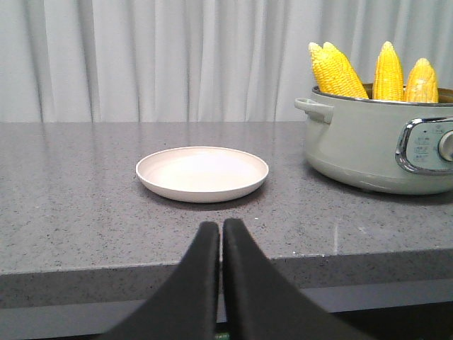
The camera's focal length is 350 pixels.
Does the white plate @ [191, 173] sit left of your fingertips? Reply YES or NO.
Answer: YES
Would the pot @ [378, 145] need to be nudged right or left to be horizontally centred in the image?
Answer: left
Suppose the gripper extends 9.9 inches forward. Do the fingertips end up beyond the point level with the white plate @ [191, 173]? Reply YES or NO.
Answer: NO
